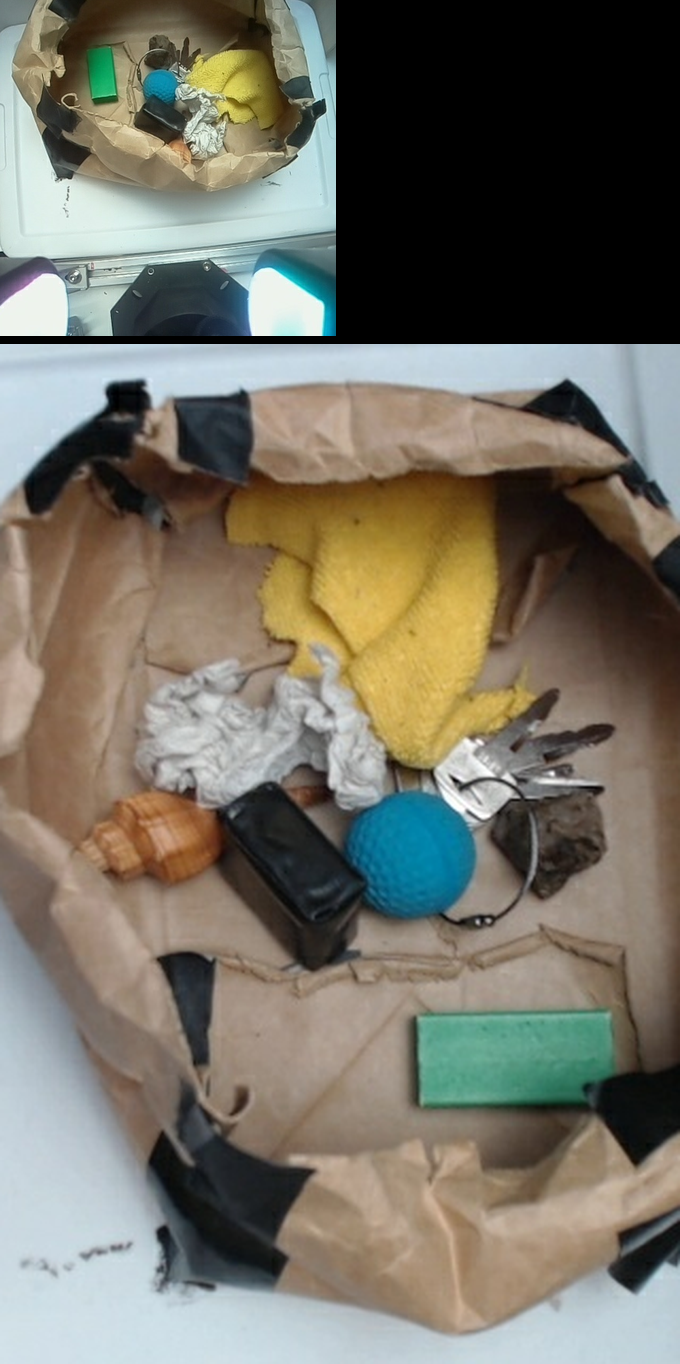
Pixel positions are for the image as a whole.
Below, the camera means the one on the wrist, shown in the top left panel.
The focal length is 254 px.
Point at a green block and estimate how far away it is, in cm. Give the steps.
Position in the image: (102, 73)
Edges: (89, 76), (115, 73)
Span in pixels = √((115 - 89)² + (76 - 73)²) = 26 px
True span ≈ 3.2 cm
Distance = focal length × true span / span in pixels = 254 × 3.2 / 26 = 31.3 cm
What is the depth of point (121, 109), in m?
0.304
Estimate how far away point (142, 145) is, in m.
0.200
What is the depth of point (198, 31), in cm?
30.5
